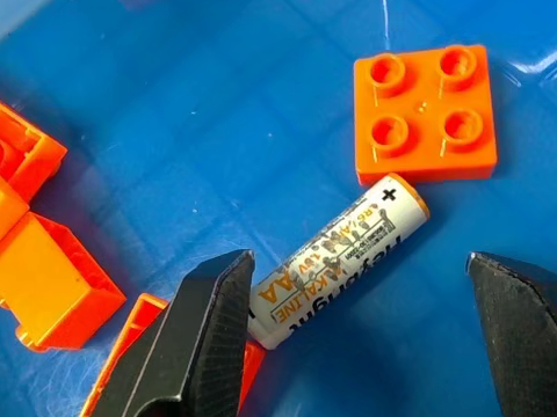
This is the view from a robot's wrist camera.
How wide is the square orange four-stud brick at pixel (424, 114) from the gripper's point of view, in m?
0.032 m
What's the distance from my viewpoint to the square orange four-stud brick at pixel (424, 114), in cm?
10.9 cm
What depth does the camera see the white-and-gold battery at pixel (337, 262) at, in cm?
10.2 cm
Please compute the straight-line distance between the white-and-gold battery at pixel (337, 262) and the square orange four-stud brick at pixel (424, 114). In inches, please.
1.6 in
